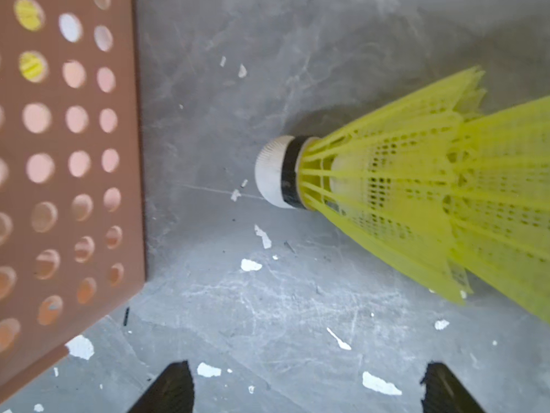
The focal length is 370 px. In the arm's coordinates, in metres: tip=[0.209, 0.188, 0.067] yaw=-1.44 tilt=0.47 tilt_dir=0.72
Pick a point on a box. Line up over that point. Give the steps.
Box: pixel (33, 96)
Spot straight below the gripper: (341, 291)
Offset right in the image ~ -0.091 m
Offset up in the image ~ 0.069 m
Image right, in the arm's axes = (cos(yaw), sin(yaw)) = (cos(-1.44), sin(-1.44)) = (0.130, -0.991)
Image up, in the arm's axes = (-sin(yaw), cos(yaw)) = (0.991, 0.130)
Move = offset right * image right + offset up * image up = -0.091 * (0.130, -0.991) + 0.069 * (0.991, 0.130) = (0.057, 0.099) m
Target = tip + move = (0.209, 0.188) + (0.057, 0.099) = (0.266, 0.287) m
Length of the move = sqrt(0.057**2 + 0.099**2) = 0.114 m
Lined up before moving (within 0.02 m)? 0.114 >= 0.02, so no
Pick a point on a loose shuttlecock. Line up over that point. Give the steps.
Loose shuttlecock: pixel (445, 193)
Spot straight below the gripper: (341, 291)
Offset right in the image ~ 0.034 m
Offset up in the image ~ 0.044 m
Image right, in the arm's axes = (cos(yaw), sin(yaw)) = (cos(-1.44), sin(-1.44)) = (0.130, -0.991)
Image up, in the arm's axes = (-sin(yaw), cos(yaw)) = (0.991, 0.130)
Move = offset right * image right + offset up * image up = 0.034 * (0.130, -0.991) + 0.044 * (0.991, 0.130) = (0.048, -0.028) m
Target = tip + move = (0.209, 0.188) + (0.048, -0.028) = (0.257, 0.160) m
Length of the move = sqrt(0.048**2 + (-0.028)**2) = 0.056 m
Lined up before moving (within 0.02 m)? 0.056 >= 0.02, so no
